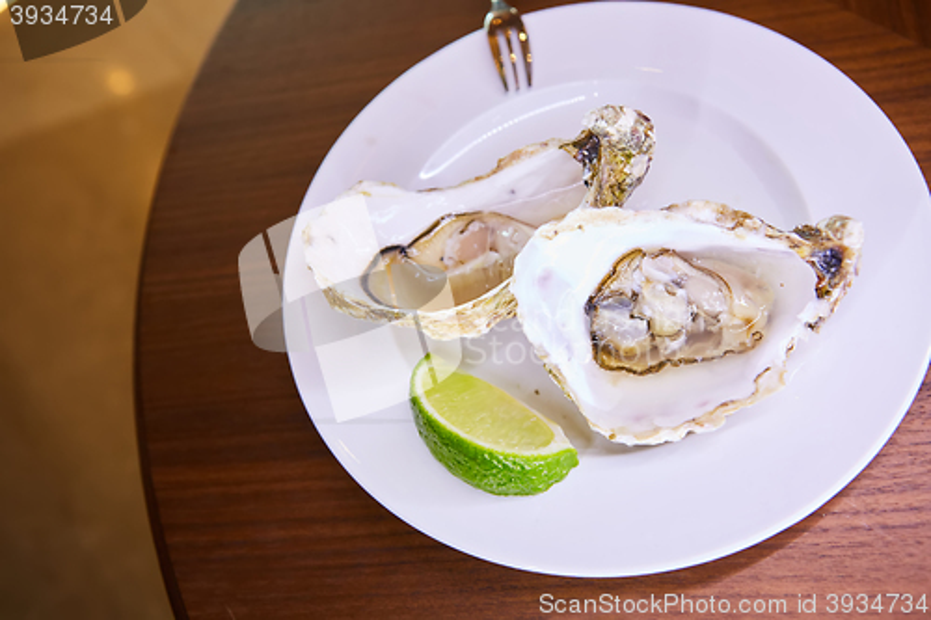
the green lime wedge at column 486, row 432 aperture needed (inches): 1.0
distance camera to the oyster at column 466, row 229 (inches): 10.1
the fork tine at column 526, row 51 camera distance (inches): 10.7
real length of the green lime wedge at column 486, row 432 (inches): 2.0
the oyster at column 466, row 229 length estimate (inches): 4.3
true width of the fork tine at column 526, row 51 (inches): 0.1
depth at the green lime wedge at column 486, row 432 (inches): 9.1
